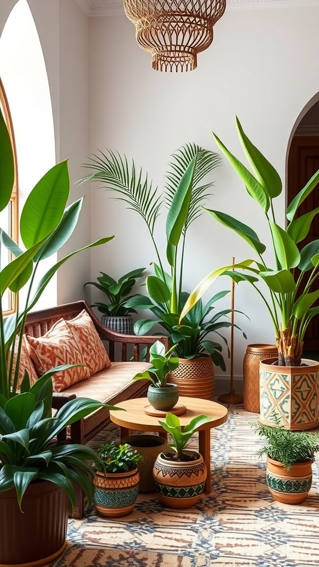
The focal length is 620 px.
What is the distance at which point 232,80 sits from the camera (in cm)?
516

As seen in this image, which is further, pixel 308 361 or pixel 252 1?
pixel 252 1

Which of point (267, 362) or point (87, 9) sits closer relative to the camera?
point (267, 362)

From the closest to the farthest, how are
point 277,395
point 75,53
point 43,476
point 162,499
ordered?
point 43,476
point 162,499
point 277,395
point 75,53

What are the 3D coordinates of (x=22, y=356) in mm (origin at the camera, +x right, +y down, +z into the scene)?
(-725, 387, 3311)

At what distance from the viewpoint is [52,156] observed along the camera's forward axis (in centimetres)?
452

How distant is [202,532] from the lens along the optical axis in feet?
8.97

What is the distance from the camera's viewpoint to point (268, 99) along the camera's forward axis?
16.9 ft

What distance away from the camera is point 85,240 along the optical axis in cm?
530

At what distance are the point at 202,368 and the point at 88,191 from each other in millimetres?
1845

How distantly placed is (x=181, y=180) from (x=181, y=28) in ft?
4.28

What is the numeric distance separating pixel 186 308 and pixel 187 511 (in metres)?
1.35

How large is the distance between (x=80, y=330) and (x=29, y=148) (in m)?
1.43

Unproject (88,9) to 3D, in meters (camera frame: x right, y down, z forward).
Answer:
(-0.60, -2.31, 5.24)

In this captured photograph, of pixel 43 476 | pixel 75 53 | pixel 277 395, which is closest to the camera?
pixel 43 476

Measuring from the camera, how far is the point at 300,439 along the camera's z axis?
301 cm

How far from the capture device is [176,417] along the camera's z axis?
296cm

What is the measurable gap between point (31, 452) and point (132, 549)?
631 millimetres

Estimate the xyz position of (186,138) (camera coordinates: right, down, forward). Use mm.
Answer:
(232, -1229, 5266)

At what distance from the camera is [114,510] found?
9.38 ft

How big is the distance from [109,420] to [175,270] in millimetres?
1580

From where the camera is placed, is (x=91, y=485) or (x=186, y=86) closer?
(x=91, y=485)

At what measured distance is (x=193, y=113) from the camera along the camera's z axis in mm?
5242
